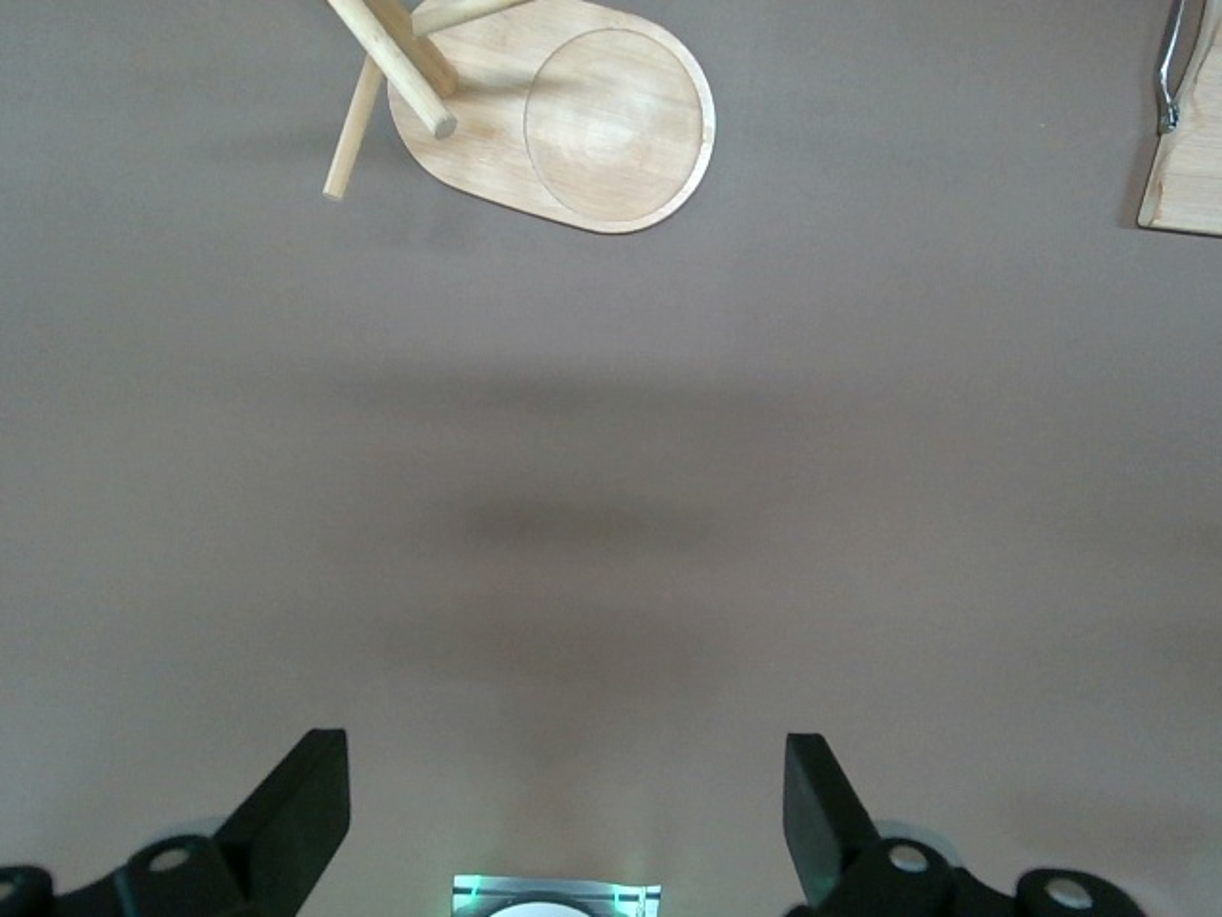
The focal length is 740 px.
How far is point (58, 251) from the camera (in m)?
0.515
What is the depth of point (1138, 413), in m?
0.566
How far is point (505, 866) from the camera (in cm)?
68.5
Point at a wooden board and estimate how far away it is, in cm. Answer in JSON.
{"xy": [583, 104], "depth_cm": 48.7}
